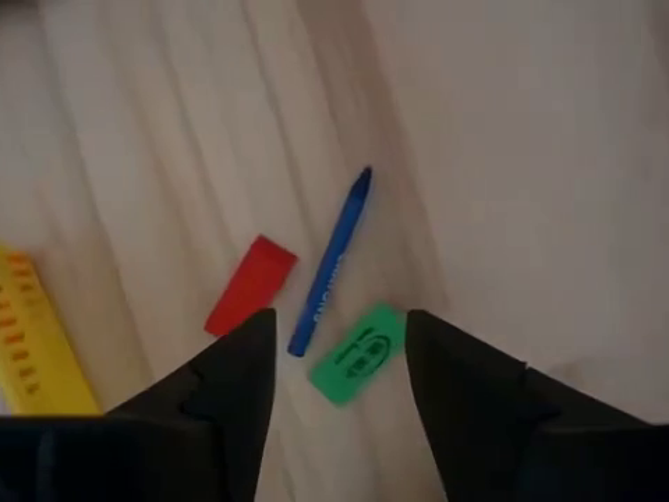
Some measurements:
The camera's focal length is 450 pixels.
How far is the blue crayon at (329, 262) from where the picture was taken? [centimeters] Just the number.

20.1

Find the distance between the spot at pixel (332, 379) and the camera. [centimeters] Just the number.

20.1

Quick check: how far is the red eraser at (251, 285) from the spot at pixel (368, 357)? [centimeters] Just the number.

6.1

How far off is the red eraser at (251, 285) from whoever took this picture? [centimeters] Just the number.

20.0

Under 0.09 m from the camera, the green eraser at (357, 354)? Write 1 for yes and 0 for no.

0

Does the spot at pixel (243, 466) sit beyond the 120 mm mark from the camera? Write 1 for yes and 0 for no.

0

